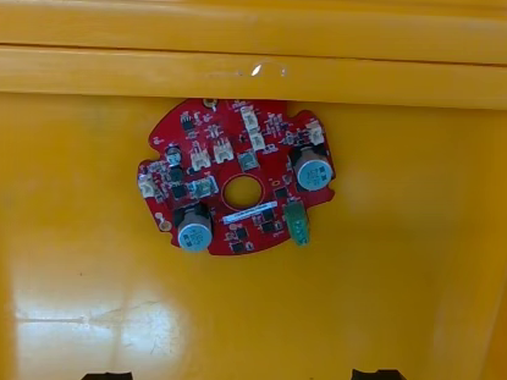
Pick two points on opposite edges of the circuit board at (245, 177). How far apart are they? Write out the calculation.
Real span ≈ 8.9 cm
Opposite edges: (138, 177), (332, 177)
Span in the image = 332 - 138 = 194 px
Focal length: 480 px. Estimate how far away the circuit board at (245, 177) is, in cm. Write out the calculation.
Distance from the camera = focal length * real span / span in the image = 480 * 8.9 / 194 = 22.0 cm
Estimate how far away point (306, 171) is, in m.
0.21
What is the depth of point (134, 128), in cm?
22.8
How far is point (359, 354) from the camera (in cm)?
28.1
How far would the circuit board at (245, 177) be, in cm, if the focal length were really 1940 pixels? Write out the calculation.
Distance from the camera = focal length * real span / span in the image = 1940 * 8.9 / 194 = 89.0 cm
